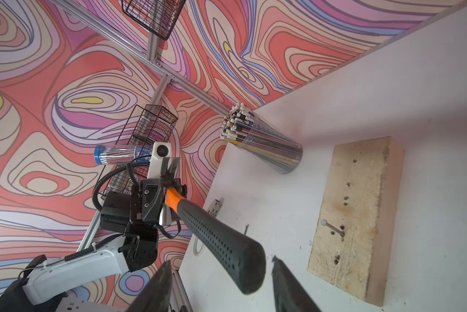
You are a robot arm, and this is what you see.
Query: What's the depth to the nail seen at column 323, row 221?
Result: about 0.285 m
Query: camera to the wooden block distance pls
Result: about 0.239 m
